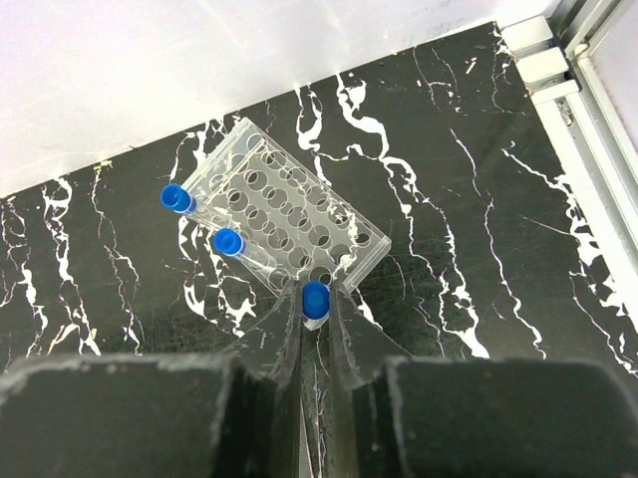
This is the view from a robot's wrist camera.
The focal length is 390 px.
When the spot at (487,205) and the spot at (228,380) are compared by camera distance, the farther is the spot at (487,205).
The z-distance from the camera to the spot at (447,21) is 28.2 cm.
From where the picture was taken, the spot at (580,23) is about 28.6 cm away.
